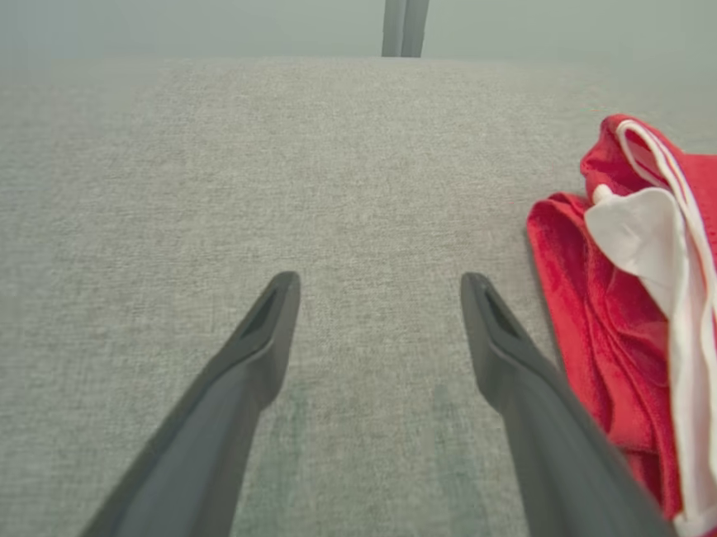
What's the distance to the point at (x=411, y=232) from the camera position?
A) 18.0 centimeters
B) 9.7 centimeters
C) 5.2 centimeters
A

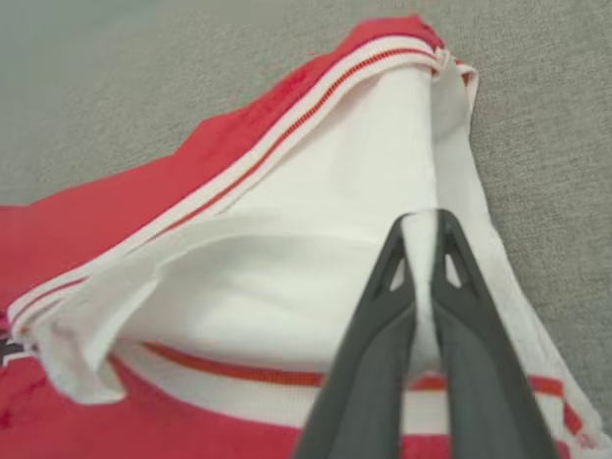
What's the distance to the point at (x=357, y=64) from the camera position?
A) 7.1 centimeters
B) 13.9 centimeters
B

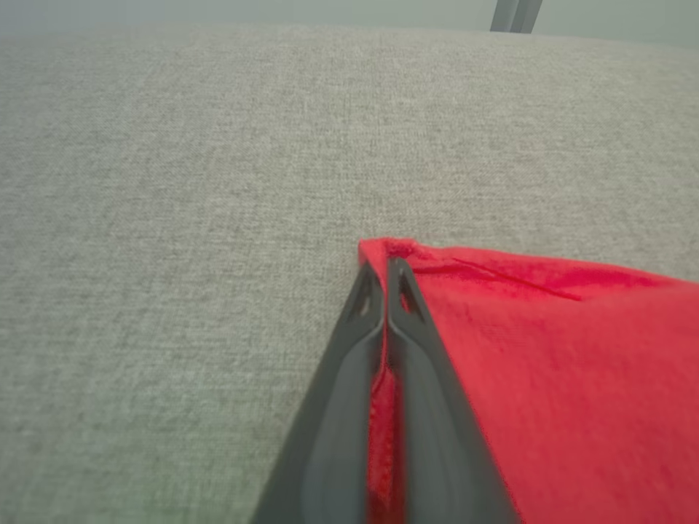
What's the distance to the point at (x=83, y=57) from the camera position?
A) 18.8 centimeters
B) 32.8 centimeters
A

